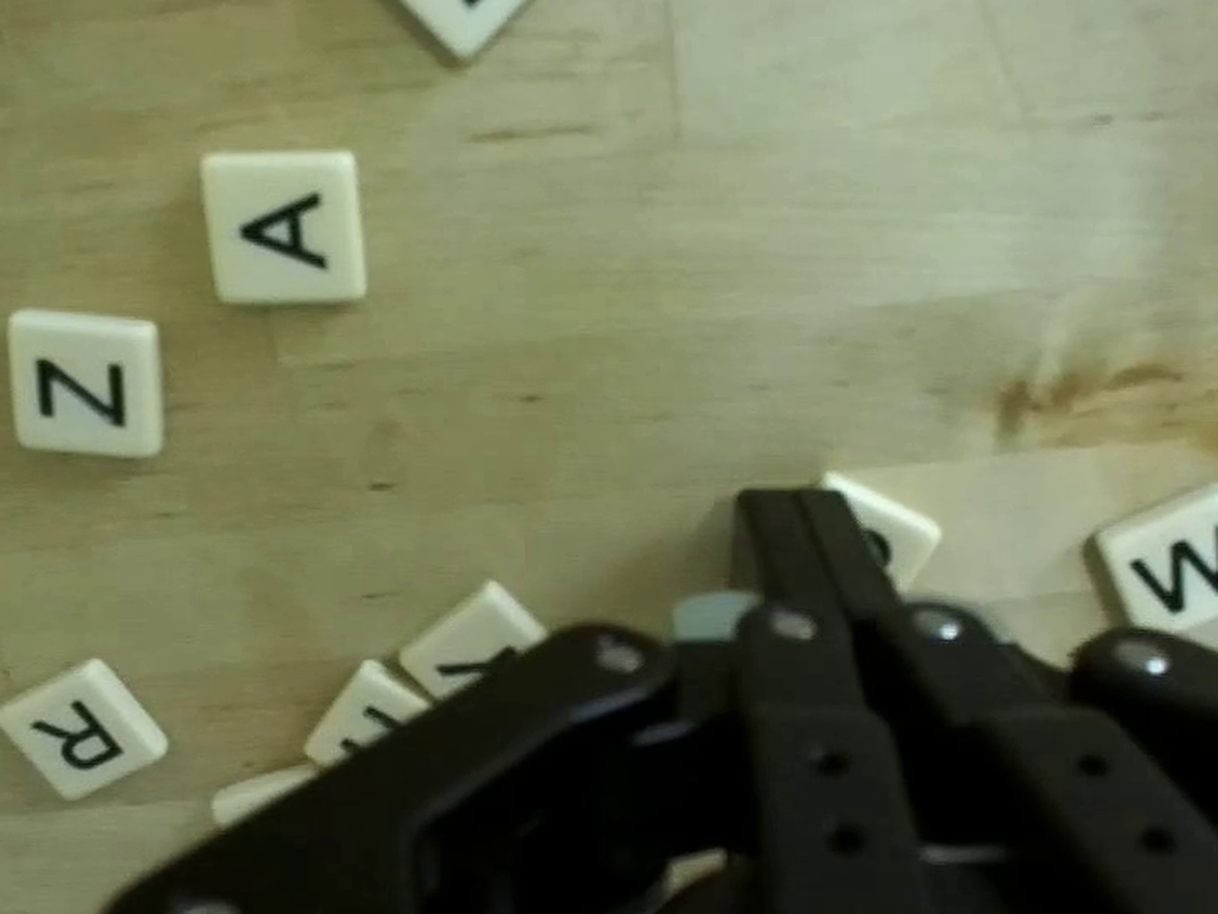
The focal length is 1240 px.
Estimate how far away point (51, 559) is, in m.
0.180
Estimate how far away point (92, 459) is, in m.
0.173
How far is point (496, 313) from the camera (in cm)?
16.4
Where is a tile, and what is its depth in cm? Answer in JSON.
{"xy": [285, 212], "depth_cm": 15.5}
